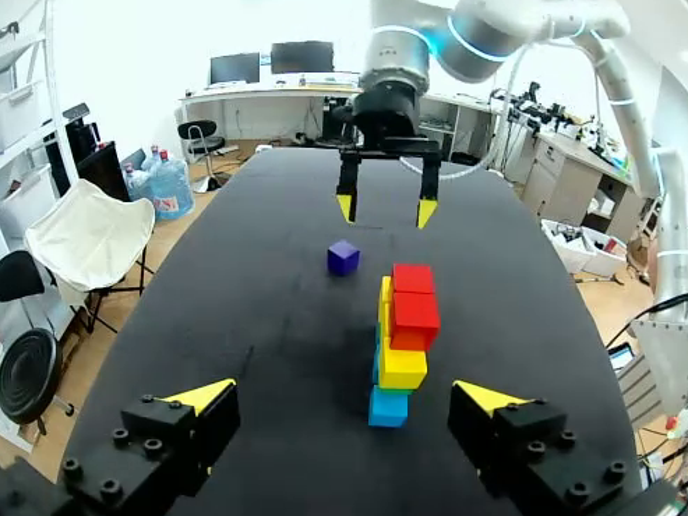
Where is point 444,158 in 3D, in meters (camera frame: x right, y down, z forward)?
(1.004, -1.014, 2.721)

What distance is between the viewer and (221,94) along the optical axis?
84.54 inches

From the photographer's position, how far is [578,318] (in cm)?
34.5

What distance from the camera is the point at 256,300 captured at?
13.80 inches

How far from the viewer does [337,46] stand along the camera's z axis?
2468mm

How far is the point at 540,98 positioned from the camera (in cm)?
186.2

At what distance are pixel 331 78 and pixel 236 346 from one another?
2.89 meters

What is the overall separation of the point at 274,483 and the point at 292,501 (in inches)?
0.89

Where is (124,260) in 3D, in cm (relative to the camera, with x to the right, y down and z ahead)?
(-95.1, -0.9, 102.1)

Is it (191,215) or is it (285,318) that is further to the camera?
(191,215)

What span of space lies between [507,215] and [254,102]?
10.695 feet

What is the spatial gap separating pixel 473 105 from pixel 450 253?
2435 millimetres

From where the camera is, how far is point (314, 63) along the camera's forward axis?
8.137 feet

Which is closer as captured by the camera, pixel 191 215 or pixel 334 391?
pixel 334 391

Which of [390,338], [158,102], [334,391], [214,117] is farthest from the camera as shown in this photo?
[214,117]

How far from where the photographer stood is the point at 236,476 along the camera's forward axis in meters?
0.19

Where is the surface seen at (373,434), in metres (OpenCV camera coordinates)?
(0.027, 0.160, 0.232)

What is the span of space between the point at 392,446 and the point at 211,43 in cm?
373.3

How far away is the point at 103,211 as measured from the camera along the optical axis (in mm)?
1056

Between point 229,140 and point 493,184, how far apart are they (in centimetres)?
337.2

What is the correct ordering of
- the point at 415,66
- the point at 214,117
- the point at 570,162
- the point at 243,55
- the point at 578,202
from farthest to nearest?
the point at 214,117 > the point at 243,55 > the point at 578,202 > the point at 570,162 > the point at 415,66

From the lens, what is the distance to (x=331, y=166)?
0.68 m

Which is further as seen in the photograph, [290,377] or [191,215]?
[191,215]
